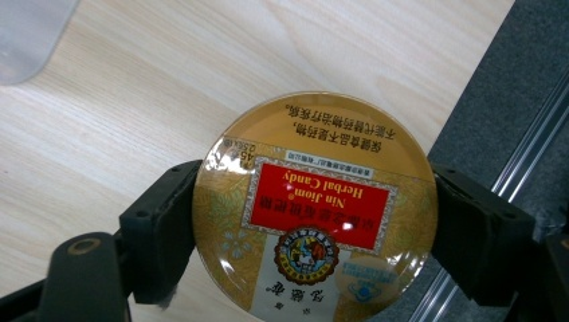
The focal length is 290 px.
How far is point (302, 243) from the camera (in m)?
0.072
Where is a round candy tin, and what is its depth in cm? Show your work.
Position in the image: (314, 192)
Edge pixels: (193, 206), (436, 206)
Size in pixels = 436 - 193 = 243 px
Real size: about 6.1 cm
Distance from the camera = focal length * real size / size in pixels = 290 * 6.1 / 243 = 7.3 cm
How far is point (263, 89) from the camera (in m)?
0.188
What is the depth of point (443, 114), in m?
0.202
